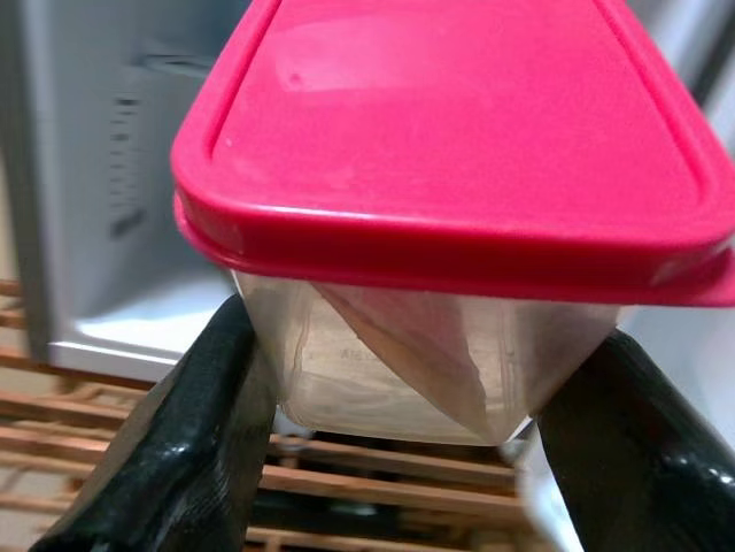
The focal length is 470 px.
Prompt: Estimate how far from the lens the spot at [9, 219] is. Roughly is fine. Reply in plain English.
Response: Measured from the camera, the spot at [9, 219] is 299 mm away.

Prompt: distance camera the spot at [628, 426]
Roughly is fine. Reply in plain English.
Response: Measured from the camera, the spot at [628, 426] is 63 mm away.

Prompt: If I'm looking through this camera, how far away is the tub @ [441, 194]? Roughly is fine. Reply in plain English.
Response: The distance from the camera to the tub @ [441, 194] comes out to 53 mm.

Prompt: Need depth of the spot at [265, 28] from the camera. Roughly is fine. Reply in plain English.
Response: Along the camera's viewing axis, the spot at [265, 28] is 74 mm out.

Prompt: How far away from the viewer does the spot at [487, 418] sit? Roughly is fine. Reply in plain English.
Response: The camera is separated from the spot at [487, 418] by 89 mm.

